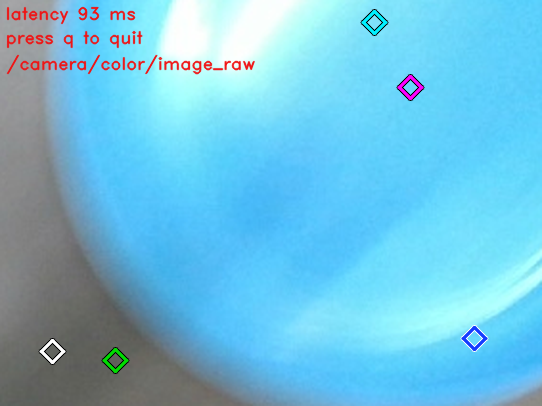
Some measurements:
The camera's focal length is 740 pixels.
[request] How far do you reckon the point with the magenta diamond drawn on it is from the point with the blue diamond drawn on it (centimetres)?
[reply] Approx. 8 cm
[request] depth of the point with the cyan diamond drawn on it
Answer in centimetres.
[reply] Approx. 23 cm
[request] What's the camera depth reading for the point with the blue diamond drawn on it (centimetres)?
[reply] Approx. 24 cm
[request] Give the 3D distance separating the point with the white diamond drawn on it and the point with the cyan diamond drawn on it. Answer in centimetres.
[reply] Approx. 14 cm
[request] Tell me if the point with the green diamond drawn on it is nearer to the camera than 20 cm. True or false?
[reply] False
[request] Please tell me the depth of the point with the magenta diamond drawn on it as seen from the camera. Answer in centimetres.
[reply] Approx. 24 cm
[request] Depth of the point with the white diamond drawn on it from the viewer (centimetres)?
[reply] Approx. 23 cm
